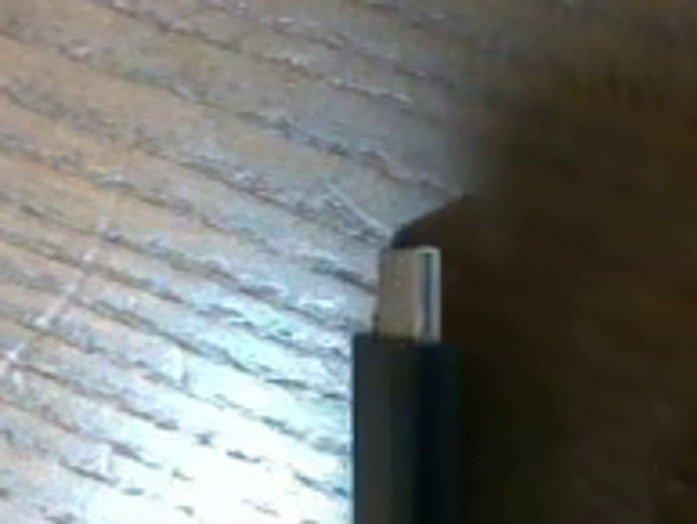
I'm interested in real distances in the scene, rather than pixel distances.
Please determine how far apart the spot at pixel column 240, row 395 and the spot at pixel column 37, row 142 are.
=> The vector from the spot at pixel column 240, row 395 to the spot at pixel column 37, row 142 has a length of 1.0in.
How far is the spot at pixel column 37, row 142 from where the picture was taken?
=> Along the camera's viewing axis, the spot at pixel column 37, row 142 is 3.8in out.
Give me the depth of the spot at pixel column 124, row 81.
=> The image puts the spot at pixel column 124, row 81 at a depth of 3.7in.
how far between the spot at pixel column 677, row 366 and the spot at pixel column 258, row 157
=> The real-world distance between the spot at pixel column 677, row 366 and the spot at pixel column 258, row 157 is approximately 1.4in.
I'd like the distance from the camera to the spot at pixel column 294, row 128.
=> The range from the camera to the spot at pixel column 294, row 128 is 3.6in.
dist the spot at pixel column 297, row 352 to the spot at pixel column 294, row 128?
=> The direct distance between the spot at pixel column 297, row 352 and the spot at pixel column 294, row 128 works out to 0.7in.
